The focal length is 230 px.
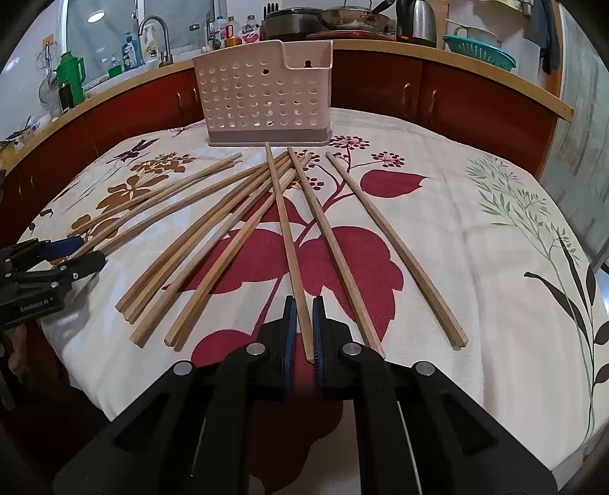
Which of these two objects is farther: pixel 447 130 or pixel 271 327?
pixel 447 130

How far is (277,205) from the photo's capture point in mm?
198

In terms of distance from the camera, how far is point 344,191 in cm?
21.5

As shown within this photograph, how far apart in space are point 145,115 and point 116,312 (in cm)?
85.0

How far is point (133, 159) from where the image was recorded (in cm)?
33.2

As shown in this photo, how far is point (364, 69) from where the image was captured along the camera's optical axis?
550mm

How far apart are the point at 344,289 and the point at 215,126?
0.980 feet

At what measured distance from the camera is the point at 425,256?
15.4 cm

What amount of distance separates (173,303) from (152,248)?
0.222 ft

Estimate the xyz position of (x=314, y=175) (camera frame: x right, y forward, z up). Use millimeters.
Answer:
(10, 238, 73)

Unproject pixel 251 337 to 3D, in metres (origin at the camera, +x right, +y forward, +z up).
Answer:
(-0.029, 0.120, -0.051)

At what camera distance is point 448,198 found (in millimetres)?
207

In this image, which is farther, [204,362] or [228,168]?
[228,168]

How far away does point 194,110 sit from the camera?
74.9 centimetres

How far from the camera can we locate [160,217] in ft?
0.648

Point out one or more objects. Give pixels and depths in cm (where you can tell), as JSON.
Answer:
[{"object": "teal colander", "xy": [479, 45]}, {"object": "wooden counter", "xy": [456, 63]}, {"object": "pink perforated utensil holder", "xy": [266, 97], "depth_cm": 25.0}]

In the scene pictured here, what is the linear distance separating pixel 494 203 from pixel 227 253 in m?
0.282

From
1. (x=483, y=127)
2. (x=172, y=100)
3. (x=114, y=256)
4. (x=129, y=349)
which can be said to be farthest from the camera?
(x=172, y=100)
